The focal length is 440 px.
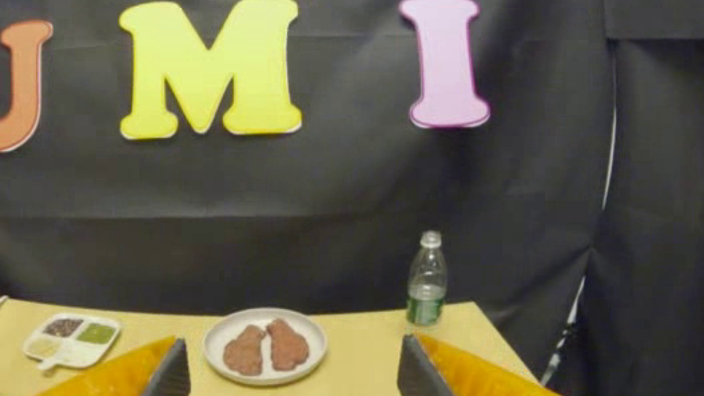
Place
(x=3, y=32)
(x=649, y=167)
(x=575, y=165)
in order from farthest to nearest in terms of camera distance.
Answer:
1. (x=575, y=165)
2. (x=649, y=167)
3. (x=3, y=32)

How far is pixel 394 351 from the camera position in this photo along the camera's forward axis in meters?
0.647

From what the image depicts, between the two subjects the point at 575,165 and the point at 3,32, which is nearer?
the point at 3,32

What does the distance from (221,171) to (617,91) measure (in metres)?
0.918

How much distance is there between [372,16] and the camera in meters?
0.786

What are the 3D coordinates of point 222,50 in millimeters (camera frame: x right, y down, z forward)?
(-239, -317, 745)

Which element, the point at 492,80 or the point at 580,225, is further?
the point at 580,225

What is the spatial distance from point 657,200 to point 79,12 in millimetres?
1273

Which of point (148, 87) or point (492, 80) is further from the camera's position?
point (492, 80)

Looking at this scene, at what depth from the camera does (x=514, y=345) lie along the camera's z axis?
102.4 centimetres

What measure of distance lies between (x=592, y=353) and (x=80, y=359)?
113.1 cm

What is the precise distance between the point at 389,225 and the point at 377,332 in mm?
259

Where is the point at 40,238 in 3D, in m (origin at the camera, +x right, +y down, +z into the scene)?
(-0.631, 0.106, 0.714)

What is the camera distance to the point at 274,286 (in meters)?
0.844

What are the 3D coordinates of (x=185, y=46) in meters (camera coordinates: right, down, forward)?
(-0.310, -0.326, 0.725)

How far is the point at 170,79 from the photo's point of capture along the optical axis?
2.409ft

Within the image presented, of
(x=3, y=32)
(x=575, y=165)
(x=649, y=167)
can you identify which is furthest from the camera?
(x=575, y=165)

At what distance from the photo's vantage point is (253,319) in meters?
0.703

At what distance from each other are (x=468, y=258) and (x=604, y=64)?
0.620 meters

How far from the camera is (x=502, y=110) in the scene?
86.7 centimetres

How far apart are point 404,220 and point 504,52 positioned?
1.496 feet

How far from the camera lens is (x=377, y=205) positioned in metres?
0.851

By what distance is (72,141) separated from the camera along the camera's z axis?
69.7 centimetres
